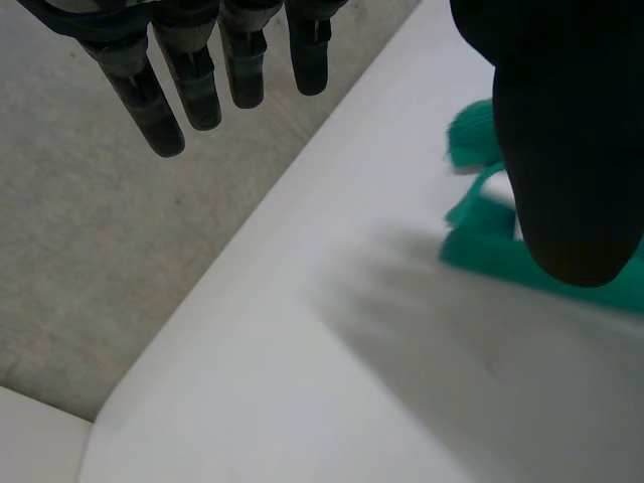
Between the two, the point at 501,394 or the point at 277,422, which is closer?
the point at 501,394

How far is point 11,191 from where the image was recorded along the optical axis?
521 mm

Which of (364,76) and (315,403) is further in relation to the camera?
(364,76)

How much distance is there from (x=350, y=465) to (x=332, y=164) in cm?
35.7

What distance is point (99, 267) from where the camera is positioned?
1.903ft

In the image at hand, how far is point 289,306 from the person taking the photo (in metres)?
0.341

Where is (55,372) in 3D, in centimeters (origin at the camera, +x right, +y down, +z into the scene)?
(-40.2, 19.3, 59.0)

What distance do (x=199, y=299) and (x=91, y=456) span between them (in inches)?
9.59

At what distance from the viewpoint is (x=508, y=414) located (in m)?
0.159

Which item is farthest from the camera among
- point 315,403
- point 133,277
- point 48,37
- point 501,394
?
point 133,277

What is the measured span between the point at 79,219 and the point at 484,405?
57.8 cm

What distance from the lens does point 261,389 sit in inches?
11.52

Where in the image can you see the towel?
(484, 226)

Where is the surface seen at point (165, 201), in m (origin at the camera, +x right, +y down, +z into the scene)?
(-0.237, -0.065, 0.594)

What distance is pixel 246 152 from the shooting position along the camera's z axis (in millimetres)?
621

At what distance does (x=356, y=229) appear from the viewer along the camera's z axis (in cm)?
33.7

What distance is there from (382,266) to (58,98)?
1.654ft

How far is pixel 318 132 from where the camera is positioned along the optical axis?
63.5 centimetres
